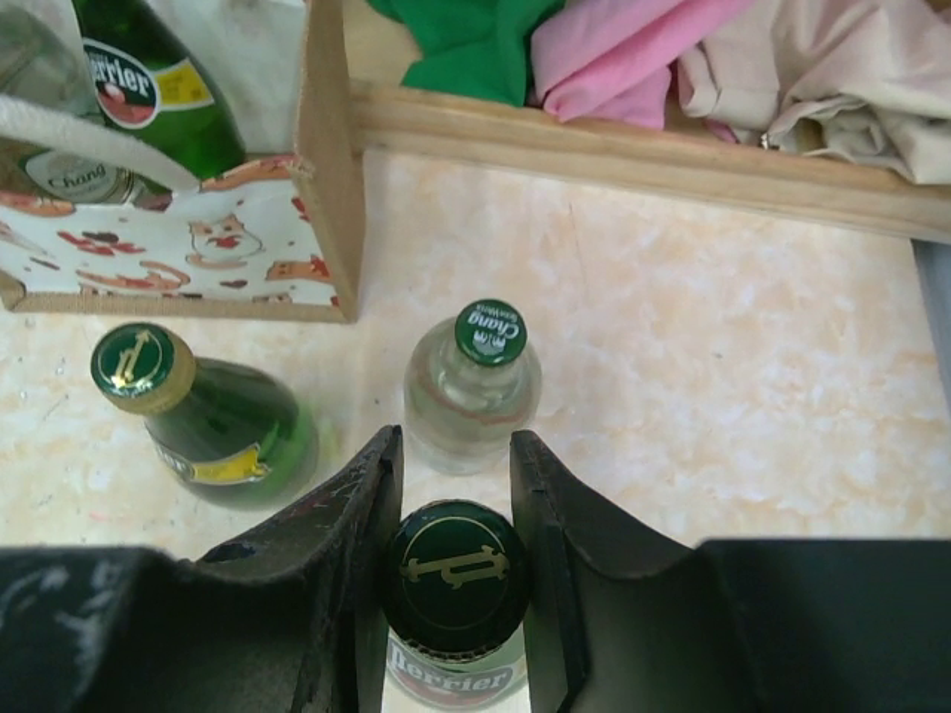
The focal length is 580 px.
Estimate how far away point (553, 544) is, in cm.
8.3
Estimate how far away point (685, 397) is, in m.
0.392
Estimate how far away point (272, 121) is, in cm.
39.0
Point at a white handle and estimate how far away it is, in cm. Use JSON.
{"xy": [54, 129], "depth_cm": 16.3}
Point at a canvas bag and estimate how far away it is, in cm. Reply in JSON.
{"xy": [262, 241], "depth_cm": 29.9}
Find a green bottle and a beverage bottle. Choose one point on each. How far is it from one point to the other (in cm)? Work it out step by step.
Green bottle: pixel (235, 437), depth ≈ 23.1 cm
Beverage bottle: pixel (453, 593), depth ≈ 9.7 cm
Gap in the image plane ≈ 9.2 cm
Depth gap = 23.1 − 9.7 = 13.4 cm
Total distance = √(gap in the image plane² + depth gap²) = √(9.2² + 13.4²) = 16.3 cm
